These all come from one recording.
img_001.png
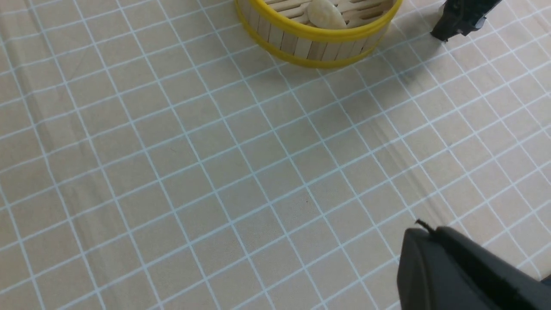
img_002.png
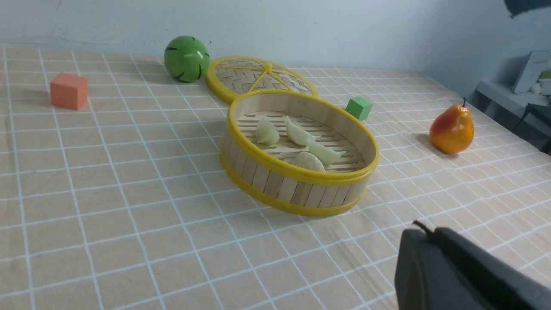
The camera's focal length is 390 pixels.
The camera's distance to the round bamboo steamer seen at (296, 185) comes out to 47.5cm.
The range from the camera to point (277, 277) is 41.4cm.
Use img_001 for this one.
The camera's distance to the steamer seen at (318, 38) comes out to 46.8cm.
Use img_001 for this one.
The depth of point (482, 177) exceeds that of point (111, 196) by 9.0cm.
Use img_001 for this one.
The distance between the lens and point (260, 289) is 40.5cm.
